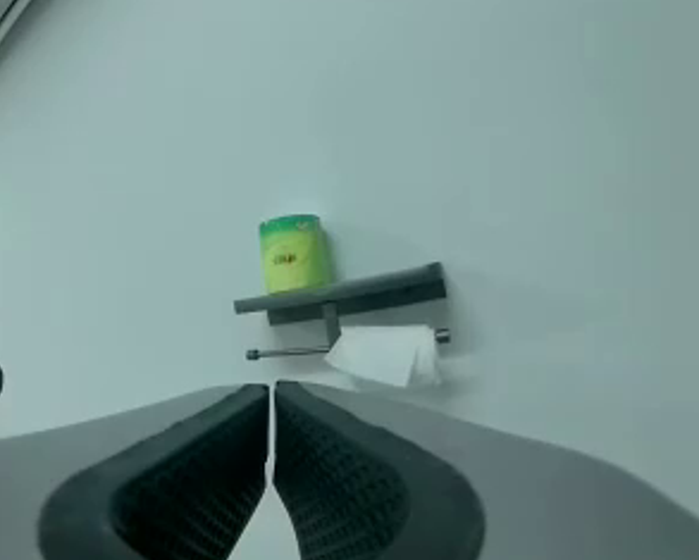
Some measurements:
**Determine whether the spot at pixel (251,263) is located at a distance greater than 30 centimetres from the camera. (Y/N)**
Y

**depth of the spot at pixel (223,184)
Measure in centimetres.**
61.7

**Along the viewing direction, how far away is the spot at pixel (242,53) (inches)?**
23.2

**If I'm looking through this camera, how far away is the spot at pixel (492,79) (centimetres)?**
46.4

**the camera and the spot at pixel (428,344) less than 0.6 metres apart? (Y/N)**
Y

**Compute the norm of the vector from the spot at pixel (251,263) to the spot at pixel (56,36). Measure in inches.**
48.4

